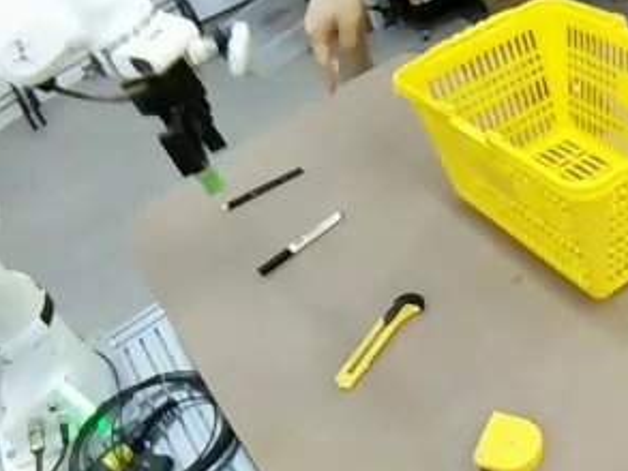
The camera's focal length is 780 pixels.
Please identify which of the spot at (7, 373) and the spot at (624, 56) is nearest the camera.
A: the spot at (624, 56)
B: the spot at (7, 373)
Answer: A
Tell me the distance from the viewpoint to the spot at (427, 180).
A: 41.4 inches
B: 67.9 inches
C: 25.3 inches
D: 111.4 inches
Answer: A
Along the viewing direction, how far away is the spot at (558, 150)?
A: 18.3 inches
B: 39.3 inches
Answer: B
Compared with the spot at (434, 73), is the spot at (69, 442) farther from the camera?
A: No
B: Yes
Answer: B
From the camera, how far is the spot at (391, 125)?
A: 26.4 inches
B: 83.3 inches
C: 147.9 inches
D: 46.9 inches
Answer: D
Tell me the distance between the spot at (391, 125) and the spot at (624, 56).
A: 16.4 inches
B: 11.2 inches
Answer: A
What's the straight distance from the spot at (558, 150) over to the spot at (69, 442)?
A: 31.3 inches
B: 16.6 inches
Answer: A
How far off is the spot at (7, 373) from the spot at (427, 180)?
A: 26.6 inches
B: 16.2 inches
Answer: A
